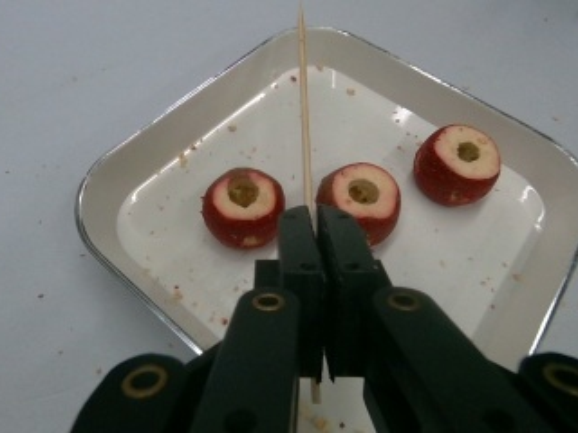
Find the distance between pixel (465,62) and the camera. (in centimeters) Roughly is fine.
I'd estimate 22 cm.
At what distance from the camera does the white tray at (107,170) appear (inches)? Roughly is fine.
The white tray at (107,170) sits about 6 in away.
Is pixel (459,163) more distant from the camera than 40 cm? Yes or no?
No.
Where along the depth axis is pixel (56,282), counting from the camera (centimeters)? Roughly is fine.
The depth is 13 cm.
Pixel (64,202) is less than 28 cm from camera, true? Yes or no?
Yes.
